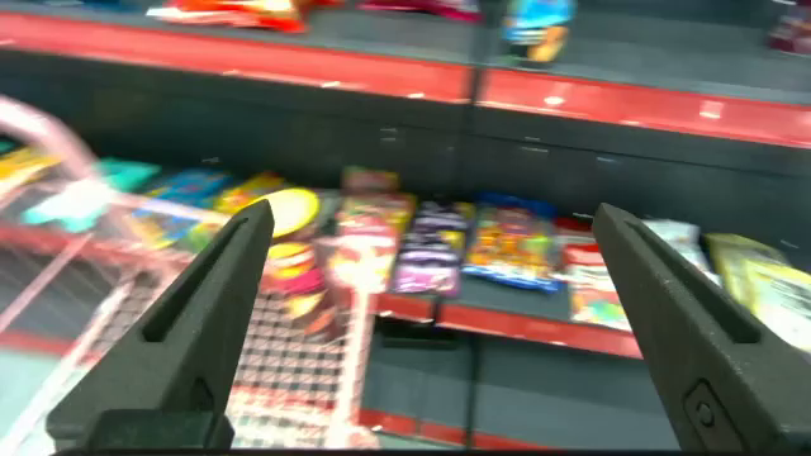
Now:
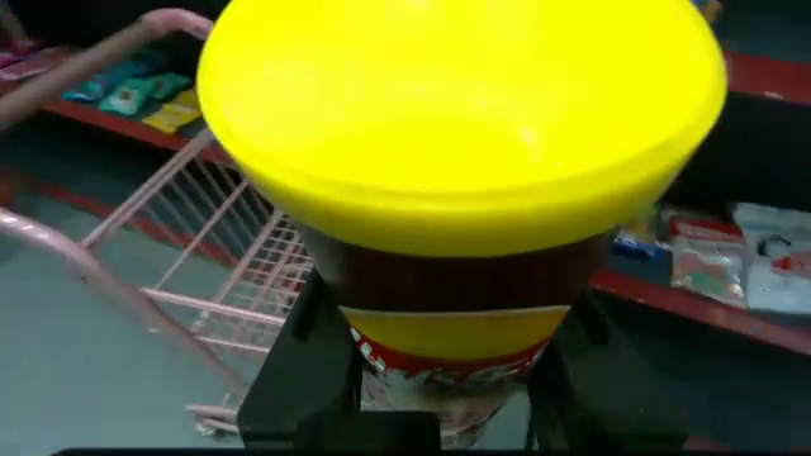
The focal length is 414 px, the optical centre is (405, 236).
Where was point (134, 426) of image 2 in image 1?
out of view
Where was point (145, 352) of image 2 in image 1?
out of view
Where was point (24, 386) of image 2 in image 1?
out of view
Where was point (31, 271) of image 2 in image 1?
out of view
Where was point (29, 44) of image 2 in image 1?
out of view
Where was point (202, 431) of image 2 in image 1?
out of view
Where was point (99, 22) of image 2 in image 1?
out of view
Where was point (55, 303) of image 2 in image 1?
out of view
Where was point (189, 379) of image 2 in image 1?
out of view
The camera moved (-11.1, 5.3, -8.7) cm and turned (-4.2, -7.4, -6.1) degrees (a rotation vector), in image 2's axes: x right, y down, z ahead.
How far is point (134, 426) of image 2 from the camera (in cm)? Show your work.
In image 1: out of view, so can't triangulate
Estimated depth ≈ 103.1 cm
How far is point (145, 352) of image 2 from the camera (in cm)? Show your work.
In image 1: out of view, so can't triangulate
Estimated depth ≈ 114.1 cm
